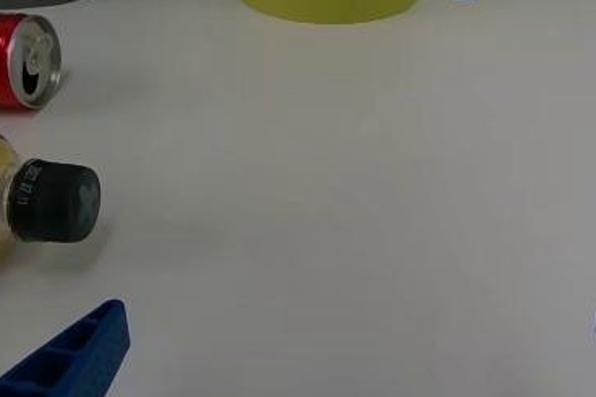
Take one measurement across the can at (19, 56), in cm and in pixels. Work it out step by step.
Actual span ≈ 5.0 cm
Edges: (19, 15), (19, 107)
Span in the image = 107 - 15 = 92 px
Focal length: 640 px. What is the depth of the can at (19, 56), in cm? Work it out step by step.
Depth = focal length × actual span / span in the image = 640 × 5.0 / 92 = 34.8 cm
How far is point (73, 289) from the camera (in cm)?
25.3
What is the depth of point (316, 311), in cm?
24.9
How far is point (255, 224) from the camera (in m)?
0.291
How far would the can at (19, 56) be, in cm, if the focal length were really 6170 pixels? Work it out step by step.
Depth = focal length × actual span / span in the image = 6170 × 5.0 / 92 = 335.3 cm
